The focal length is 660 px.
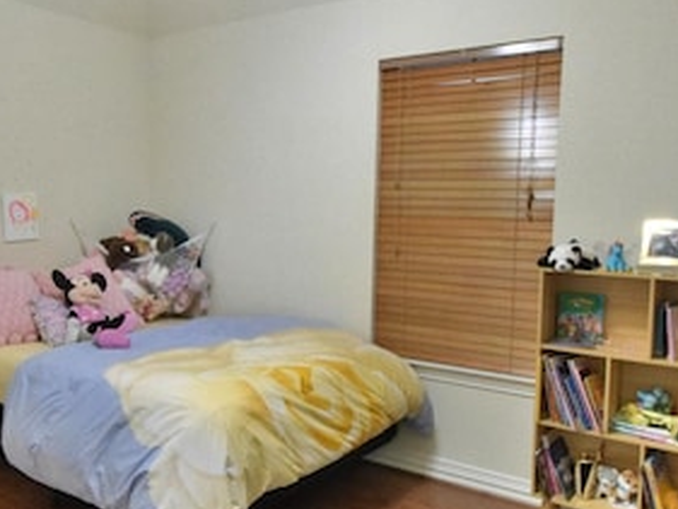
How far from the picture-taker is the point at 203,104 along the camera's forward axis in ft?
13.0

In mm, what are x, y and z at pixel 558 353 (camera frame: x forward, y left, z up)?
(2734, -870, -402)

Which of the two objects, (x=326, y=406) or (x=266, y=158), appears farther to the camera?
(x=266, y=158)

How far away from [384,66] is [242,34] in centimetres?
94

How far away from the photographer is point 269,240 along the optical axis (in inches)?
147

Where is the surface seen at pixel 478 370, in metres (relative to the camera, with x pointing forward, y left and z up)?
(3.17, -0.64, -0.55)

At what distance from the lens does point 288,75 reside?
11.8 ft

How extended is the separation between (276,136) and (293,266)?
0.73 meters

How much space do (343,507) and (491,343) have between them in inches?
39.8

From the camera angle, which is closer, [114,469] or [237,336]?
[114,469]

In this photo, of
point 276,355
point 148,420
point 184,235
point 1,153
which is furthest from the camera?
point 184,235

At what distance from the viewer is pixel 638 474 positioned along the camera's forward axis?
2.60m

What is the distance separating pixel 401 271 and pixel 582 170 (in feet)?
3.19

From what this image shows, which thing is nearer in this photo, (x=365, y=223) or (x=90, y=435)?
(x=90, y=435)

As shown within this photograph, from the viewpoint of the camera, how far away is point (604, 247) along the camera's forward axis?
280 cm

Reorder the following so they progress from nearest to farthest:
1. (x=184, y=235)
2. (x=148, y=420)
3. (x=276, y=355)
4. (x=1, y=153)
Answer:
(x=148, y=420) < (x=276, y=355) < (x=1, y=153) < (x=184, y=235)

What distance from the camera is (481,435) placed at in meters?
3.15

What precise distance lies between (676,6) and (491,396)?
1.77 meters

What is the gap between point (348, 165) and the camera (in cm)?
342

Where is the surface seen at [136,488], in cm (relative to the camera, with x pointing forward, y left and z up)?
(212, 68, -78)

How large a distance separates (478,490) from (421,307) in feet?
2.95

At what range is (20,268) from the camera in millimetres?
3449

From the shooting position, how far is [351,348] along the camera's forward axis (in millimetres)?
2984
